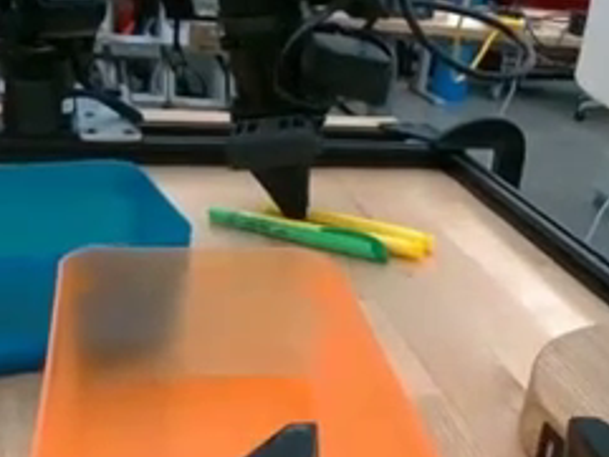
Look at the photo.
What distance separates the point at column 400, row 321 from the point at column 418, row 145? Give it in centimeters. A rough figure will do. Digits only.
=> 33
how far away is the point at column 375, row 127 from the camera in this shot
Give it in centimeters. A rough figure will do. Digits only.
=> 83
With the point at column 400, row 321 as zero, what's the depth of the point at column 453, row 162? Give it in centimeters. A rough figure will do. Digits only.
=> 28
